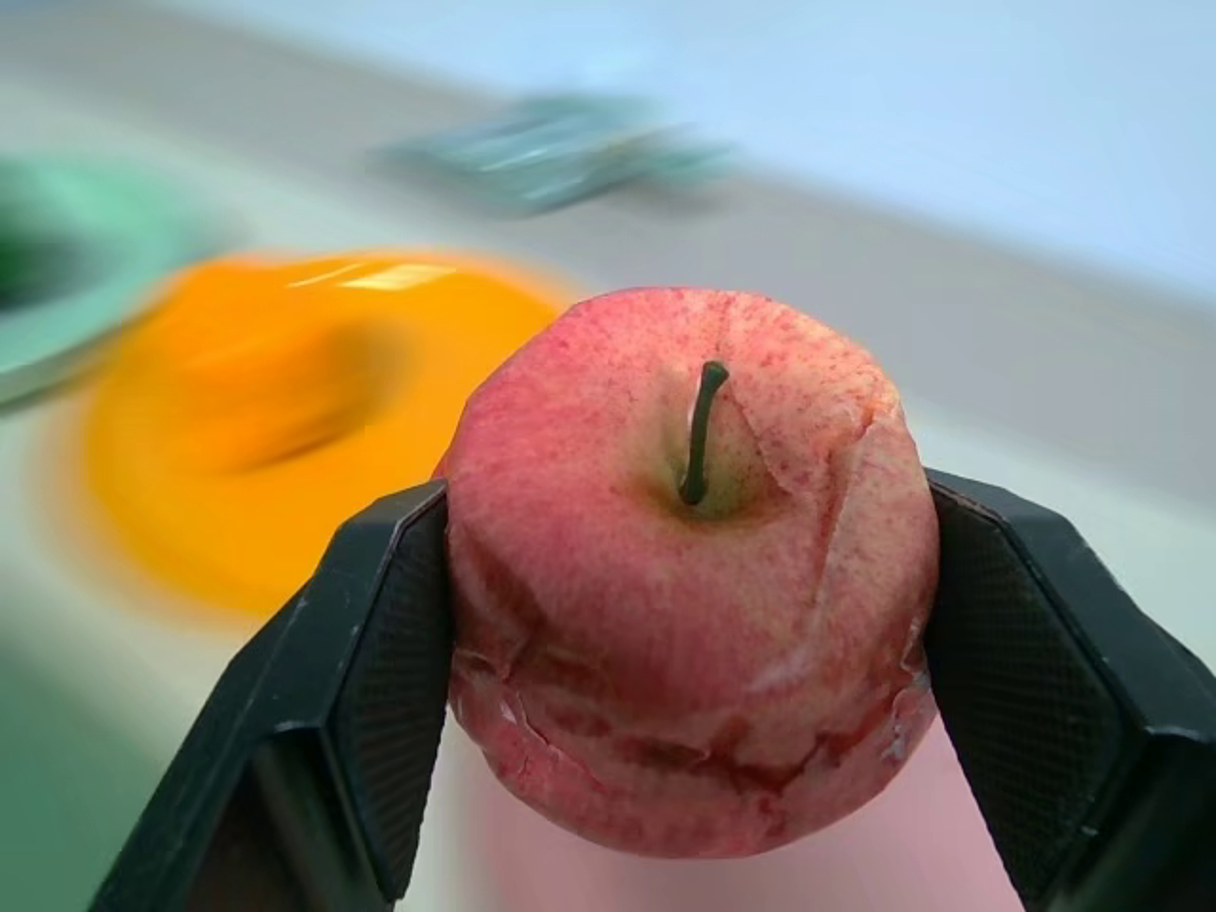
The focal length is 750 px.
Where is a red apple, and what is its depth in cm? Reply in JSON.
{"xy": [690, 679], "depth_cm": 7.0}
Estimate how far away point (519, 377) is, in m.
0.092
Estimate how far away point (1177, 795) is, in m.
0.057
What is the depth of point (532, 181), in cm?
47.4
